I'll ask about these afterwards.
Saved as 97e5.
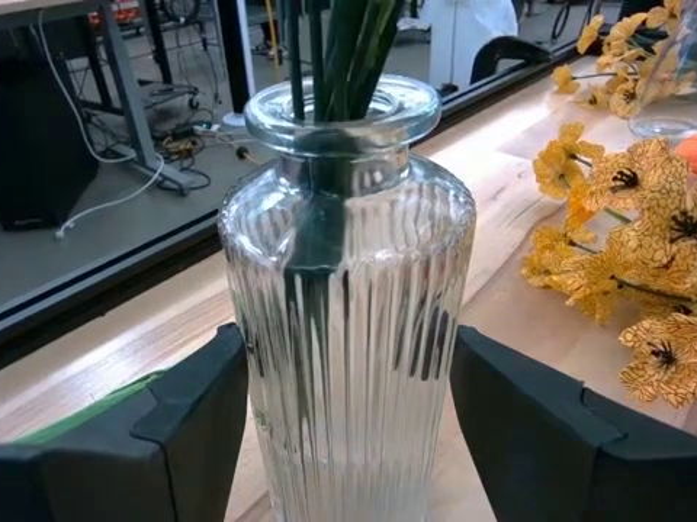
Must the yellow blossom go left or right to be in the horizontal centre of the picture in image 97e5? Left.
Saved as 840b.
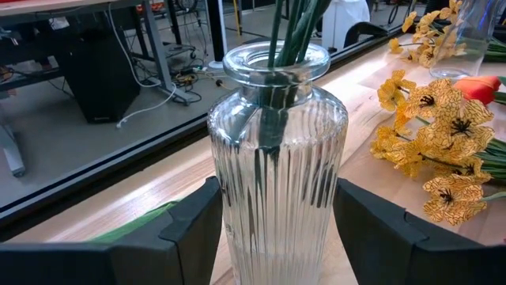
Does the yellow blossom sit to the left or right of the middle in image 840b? Right.
